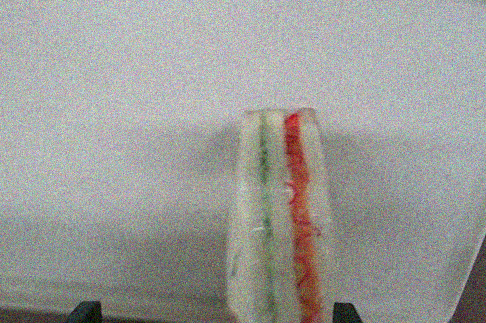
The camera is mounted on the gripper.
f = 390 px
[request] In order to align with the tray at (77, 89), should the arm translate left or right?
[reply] left
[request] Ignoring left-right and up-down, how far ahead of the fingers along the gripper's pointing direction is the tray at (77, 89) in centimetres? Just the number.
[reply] 9.9
